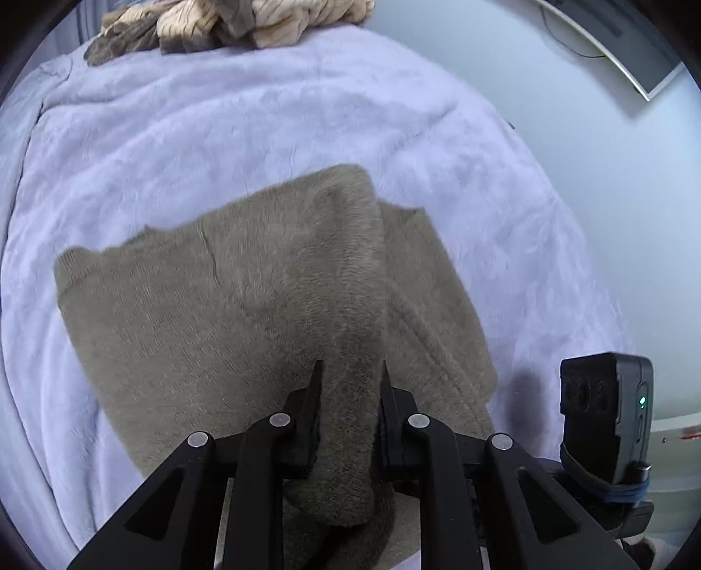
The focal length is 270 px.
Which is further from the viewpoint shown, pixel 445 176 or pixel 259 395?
pixel 445 176

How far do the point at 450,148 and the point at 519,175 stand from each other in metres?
0.094

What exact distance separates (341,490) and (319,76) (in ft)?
1.202

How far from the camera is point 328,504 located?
6.9 cm

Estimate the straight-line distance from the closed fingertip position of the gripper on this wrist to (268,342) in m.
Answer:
0.049

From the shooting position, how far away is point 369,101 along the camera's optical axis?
223 millimetres

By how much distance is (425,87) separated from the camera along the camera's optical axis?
254 millimetres

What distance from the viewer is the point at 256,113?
19.3cm

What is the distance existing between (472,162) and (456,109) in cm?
9.2

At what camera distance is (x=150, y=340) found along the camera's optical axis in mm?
124

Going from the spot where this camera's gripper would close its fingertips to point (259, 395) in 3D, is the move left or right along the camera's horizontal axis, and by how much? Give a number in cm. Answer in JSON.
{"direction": "left", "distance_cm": 5.1}

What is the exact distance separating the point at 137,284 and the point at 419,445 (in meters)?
0.174

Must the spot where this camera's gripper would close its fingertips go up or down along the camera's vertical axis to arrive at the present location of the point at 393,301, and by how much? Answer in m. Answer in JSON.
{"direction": "up", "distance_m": 0.032}

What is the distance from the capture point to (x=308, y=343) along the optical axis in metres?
0.149

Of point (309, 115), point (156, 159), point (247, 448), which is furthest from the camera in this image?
point (309, 115)

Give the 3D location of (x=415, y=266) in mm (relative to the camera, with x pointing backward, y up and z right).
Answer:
(-196, 22, 47)

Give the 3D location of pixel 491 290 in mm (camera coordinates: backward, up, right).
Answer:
(-216, 6, 123)

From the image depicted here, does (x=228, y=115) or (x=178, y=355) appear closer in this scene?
(x=178, y=355)

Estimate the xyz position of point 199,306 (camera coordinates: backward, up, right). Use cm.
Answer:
(-13.9, -0.6, -8.9)

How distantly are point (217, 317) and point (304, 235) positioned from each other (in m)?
0.074

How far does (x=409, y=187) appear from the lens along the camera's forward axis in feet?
0.727

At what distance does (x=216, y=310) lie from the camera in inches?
5.53

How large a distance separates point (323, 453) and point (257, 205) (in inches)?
6.16

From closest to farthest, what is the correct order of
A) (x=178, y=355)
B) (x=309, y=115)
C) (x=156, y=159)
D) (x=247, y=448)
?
(x=247, y=448)
(x=178, y=355)
(x=156, y=159)
(x=309, y=115)

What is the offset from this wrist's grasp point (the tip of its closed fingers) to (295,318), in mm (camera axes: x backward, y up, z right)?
(-20, 22, -32)

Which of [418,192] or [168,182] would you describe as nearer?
[168,182]

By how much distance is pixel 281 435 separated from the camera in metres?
0.070
